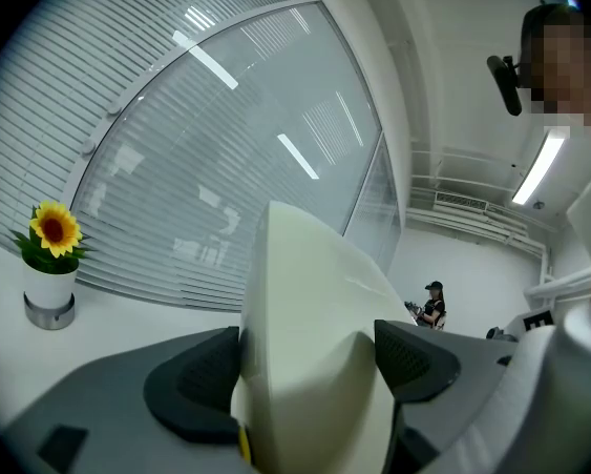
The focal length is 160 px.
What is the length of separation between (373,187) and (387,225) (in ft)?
2.78

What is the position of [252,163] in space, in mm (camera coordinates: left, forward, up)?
(143, 490, 242)

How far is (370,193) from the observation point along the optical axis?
3.907 feet

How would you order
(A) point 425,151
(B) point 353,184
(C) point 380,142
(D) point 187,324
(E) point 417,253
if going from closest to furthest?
(D) point 187,324
(B) point 353,184
(C) point 380,142
(A) point 425,151
(E) point 417,253

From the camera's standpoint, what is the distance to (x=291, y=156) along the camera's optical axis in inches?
23.18

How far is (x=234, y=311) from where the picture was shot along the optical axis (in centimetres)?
55.0

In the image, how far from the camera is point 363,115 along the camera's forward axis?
2.939ft

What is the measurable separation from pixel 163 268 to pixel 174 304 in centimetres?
11.7

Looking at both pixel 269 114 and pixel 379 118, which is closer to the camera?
pixel 269 114

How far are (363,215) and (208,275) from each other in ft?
3.70

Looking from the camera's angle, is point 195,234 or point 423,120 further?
point 423,120

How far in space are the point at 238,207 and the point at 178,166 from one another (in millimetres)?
213

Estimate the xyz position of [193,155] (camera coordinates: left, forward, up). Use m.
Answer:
(0.274, 0.363, 0.220)

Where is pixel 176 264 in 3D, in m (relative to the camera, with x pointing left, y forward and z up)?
(0.342, 0.396, -0.075)

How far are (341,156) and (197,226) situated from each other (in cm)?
78.7

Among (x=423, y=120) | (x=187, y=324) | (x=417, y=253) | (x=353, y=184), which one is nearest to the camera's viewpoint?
(x=187, y=324)

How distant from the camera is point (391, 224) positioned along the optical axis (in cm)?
195.0

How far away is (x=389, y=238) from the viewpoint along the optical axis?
6.760ft

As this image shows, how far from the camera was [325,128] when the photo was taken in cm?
68.0

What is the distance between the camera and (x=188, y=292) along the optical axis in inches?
17.00

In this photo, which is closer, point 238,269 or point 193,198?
point 193,198

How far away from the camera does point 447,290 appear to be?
2019 mm

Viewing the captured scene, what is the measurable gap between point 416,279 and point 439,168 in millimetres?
1974
